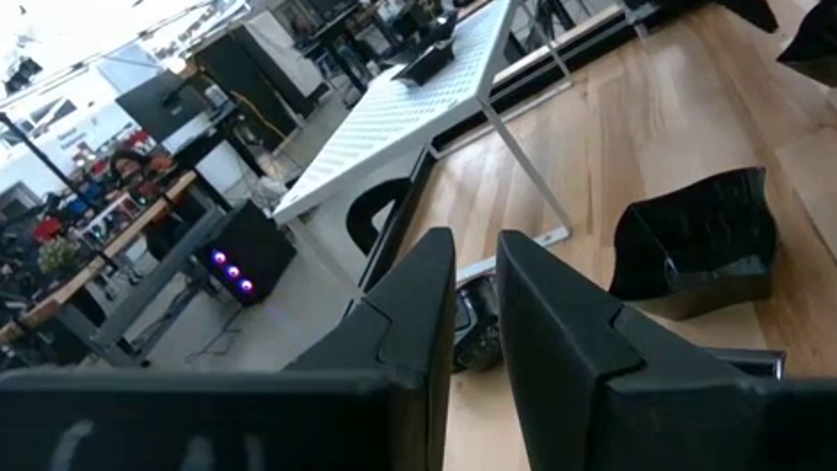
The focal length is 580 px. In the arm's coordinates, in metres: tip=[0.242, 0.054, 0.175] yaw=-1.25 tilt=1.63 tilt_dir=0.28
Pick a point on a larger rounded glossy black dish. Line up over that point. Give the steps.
Larger rounded glossy black dish: pixel (697, 235)
Going straight down, the gripper lands: below the picture
Error right in the picture ≈ 0.070 m
Error up in the picture ≈ 0.220 m
Picture right, in the arm's axes = (cos(yaw), sin(yaw)) = (cos(-1.25), sin(-1.25)) = (0.315, -0.949)
Picture up, in the arm's axes = (-sin(yaw), cos(yaw)) = (0.949, 0.315)
Move = error right * picture right + error up * picture up = 0.070 * (0.315, -0.949) + 0.220 * (0.949, 0.315) = (0.231, 0.003) m
Goal = tip + move = (0.242, 0.054) + (0.231, 0.003) = (0.473, 0.057) m
Distance to move = sqrt(0.231^2 + 0.003^2) = 0.231 m
Lined up to begin with (within 0.02 m)? 0.231 >= 0.02, so no
